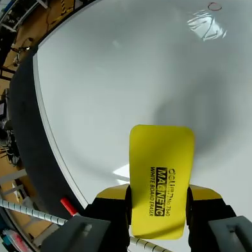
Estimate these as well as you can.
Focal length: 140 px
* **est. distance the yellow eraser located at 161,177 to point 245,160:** 14.5 cm
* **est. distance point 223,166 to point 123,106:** 16.0 cm
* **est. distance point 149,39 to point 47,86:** 20.2 cm
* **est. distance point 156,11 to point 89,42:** 12.5 cm
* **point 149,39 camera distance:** 16.9 cm
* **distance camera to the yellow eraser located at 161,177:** 9.3 cm
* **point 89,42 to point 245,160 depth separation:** 6.8 cm
